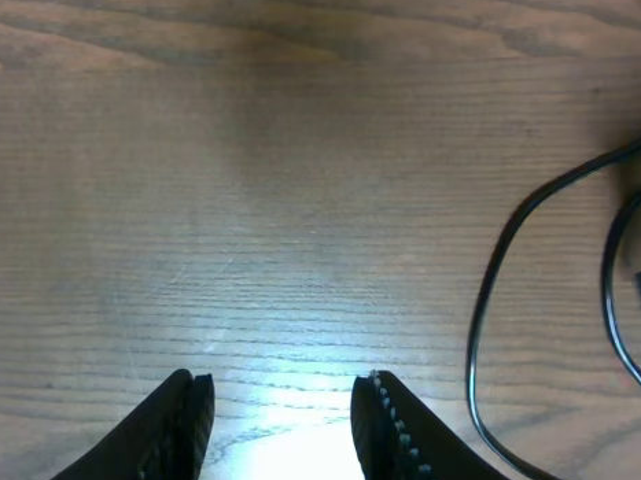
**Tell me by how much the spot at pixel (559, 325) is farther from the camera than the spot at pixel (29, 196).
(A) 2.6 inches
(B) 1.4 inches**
B

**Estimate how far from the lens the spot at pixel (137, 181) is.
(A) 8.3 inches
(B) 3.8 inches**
A

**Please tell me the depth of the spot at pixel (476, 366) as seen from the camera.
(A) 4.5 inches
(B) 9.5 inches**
B

